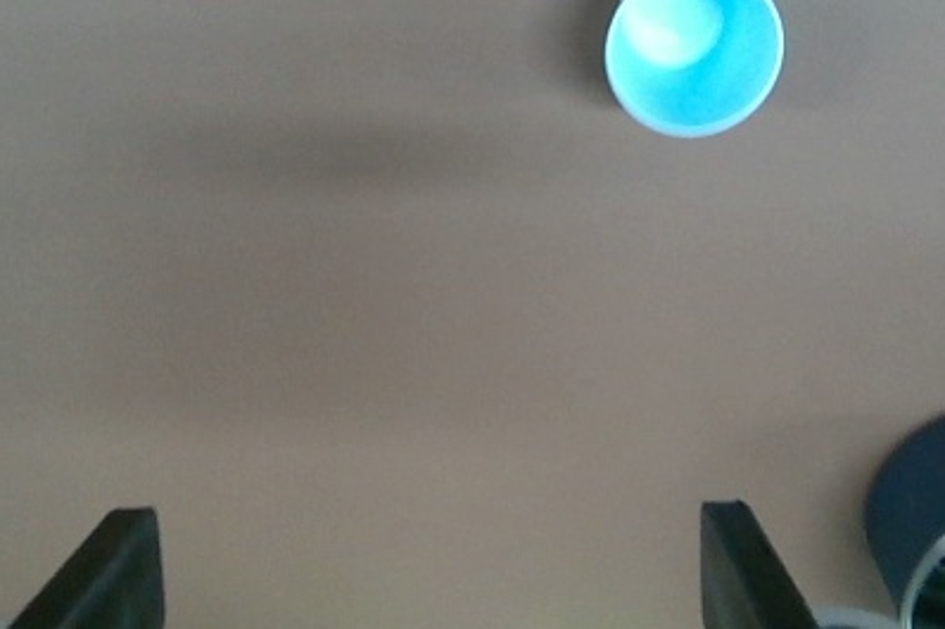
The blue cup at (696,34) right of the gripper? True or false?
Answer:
True
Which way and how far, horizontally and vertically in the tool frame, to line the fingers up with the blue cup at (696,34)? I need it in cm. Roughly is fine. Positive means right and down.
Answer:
(12, -10)
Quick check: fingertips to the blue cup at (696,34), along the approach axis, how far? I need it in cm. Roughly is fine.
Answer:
32
